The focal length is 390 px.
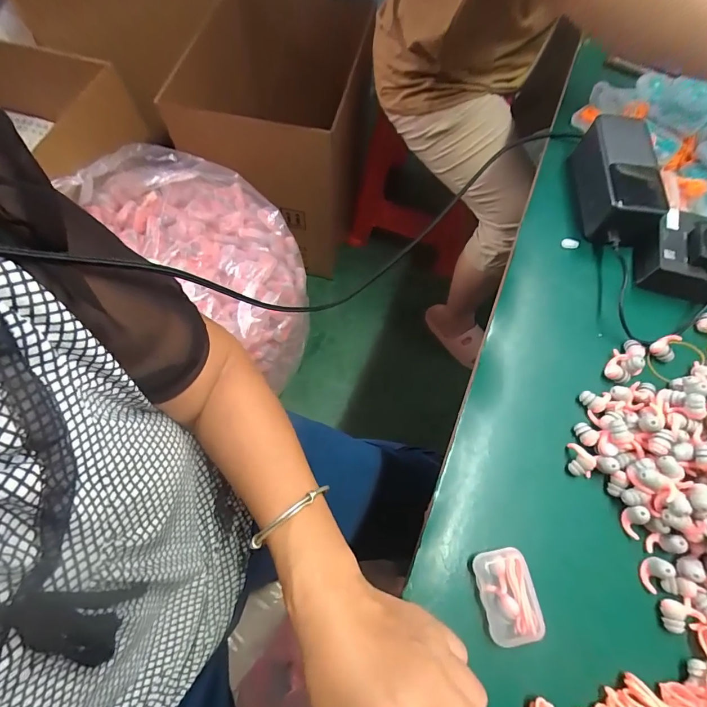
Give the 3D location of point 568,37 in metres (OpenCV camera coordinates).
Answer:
(0.357, -0.523, 0.644)

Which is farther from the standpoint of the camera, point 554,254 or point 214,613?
point 554,254

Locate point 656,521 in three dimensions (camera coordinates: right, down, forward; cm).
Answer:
(21.8, 12.1, 28.0)

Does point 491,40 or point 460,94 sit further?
point 460,94

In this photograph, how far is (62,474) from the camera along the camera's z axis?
0.656ft

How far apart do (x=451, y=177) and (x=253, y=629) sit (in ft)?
2.586

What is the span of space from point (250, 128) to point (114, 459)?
0.773 meters

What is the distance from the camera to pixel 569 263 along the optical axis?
386 millimetres

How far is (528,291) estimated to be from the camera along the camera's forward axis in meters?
0.373

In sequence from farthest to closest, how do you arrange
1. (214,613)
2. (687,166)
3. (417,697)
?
(687,166) > (214,613) > (417,697)

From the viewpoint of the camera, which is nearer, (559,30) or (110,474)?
(110,474)

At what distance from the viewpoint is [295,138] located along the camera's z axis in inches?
30.52

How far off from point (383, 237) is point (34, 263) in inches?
39.77

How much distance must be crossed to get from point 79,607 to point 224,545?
0.438 feet

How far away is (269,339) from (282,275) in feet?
0.414

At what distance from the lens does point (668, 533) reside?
0.916 ft

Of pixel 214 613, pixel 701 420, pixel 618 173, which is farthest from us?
pixel 618 173

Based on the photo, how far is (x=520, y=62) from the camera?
668 millimetres

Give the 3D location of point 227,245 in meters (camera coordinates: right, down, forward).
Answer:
(-0.250, -0.216, 0.773)

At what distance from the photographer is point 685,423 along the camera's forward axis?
294mm

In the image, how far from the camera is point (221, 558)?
13.23 inches

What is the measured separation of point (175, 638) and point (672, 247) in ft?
1.777

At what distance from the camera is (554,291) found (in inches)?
14.82
